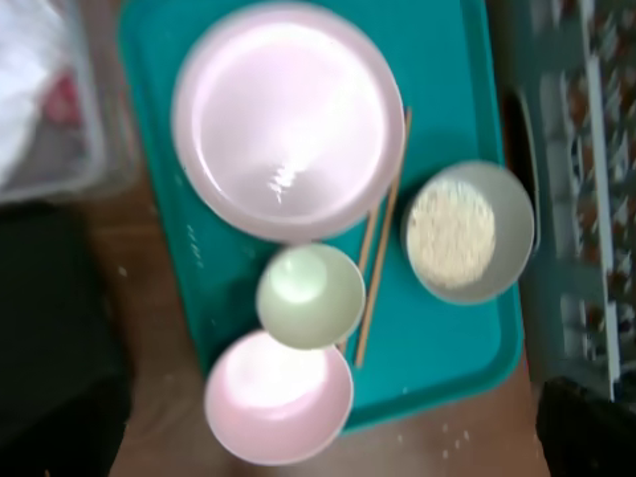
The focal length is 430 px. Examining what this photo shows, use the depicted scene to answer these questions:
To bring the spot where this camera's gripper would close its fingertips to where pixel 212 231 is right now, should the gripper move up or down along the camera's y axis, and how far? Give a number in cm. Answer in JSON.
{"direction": "up", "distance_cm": 4.0}

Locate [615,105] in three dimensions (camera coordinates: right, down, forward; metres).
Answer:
(0.291, -0.130, 0.406)

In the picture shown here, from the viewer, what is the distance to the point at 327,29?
1.128ft

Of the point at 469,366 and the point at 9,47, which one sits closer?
the point at 9,47

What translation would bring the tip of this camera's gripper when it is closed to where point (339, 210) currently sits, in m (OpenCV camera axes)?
(0.016, -0.058, 0.276)

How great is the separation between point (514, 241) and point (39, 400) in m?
0.418

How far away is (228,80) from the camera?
0.348 meters

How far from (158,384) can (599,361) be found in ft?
1.240

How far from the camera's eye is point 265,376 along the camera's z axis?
15.02 inches

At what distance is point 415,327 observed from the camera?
412mm

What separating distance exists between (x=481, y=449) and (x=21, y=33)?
0.535 m

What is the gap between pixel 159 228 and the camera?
0.361 meters

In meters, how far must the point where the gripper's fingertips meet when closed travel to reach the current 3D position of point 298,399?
0.318

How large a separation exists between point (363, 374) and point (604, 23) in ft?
1.322

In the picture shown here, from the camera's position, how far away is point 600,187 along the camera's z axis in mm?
315

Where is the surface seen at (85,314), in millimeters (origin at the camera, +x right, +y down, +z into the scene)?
(-184, 61, 347)

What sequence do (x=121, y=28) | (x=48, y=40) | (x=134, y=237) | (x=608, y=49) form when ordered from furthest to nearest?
(x=608, y=49) → (x=134, y=237) → (x=121, y=28) → (x=48, y=40)

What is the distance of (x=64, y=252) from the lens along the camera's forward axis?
13.63 inches

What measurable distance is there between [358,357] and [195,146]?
0.236 m

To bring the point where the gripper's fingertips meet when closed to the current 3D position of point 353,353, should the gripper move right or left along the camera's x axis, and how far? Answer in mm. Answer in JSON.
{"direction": "right", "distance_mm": 30}

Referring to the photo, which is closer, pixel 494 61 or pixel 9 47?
pixel 9 47

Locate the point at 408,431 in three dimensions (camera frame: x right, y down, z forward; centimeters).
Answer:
(9.2, 19.6, 43.1)

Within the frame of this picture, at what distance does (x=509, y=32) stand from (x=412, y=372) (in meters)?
0.324

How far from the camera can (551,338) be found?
401mm

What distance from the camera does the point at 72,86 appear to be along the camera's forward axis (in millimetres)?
293

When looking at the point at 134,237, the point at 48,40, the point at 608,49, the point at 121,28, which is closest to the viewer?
the point at 48,40

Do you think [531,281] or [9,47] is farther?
[531,281]
